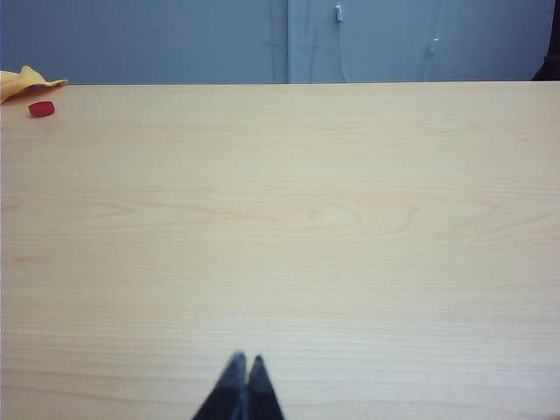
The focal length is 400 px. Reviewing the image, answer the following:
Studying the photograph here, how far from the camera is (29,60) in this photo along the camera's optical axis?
6.012 feet

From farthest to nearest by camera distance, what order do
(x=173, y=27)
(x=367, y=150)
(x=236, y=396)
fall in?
(x=173, y=27)
(x=367, y=150)
(x=236, y=396)

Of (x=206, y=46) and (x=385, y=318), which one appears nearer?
(x=385, y=318)

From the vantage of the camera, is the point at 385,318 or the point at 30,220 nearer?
the point at 385,318

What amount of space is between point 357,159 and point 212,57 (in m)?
1.553

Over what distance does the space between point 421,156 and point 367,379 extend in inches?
11.60

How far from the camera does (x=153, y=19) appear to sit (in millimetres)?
1719

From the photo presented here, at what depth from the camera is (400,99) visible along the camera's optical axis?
0.610 m

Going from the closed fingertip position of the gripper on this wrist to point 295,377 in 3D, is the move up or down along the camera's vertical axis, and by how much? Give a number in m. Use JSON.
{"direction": "down", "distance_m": 0.060}

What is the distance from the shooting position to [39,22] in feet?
5.677

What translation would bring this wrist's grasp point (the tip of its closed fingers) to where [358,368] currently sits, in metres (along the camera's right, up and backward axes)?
(0.052, -0.056, -0.143)

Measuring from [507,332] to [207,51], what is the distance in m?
1.801

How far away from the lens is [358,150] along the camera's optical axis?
18.48 inches

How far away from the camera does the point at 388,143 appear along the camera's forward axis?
485mm

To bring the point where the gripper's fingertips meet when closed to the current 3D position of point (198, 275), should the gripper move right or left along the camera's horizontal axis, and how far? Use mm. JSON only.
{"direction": "left", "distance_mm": 59}

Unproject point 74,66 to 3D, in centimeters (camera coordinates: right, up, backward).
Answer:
(-98.0, 66.5, -184.1)

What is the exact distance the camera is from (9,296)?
29.1 cm

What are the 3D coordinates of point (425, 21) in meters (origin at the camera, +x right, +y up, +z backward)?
(0.585, 0.803, -1.690)

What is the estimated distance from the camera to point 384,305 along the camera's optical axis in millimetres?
277

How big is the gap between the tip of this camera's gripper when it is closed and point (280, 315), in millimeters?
180

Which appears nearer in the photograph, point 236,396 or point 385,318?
point 236,396

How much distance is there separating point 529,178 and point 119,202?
41.6 cm

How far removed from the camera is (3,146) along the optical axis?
50.3 centimetres

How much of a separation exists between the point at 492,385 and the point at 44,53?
2.159 meters

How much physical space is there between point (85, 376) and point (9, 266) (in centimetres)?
14.1

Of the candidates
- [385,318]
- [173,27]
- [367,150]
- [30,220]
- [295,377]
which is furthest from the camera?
[173,27]

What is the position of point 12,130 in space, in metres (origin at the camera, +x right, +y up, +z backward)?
(-0.374, 0.109, -0.543)
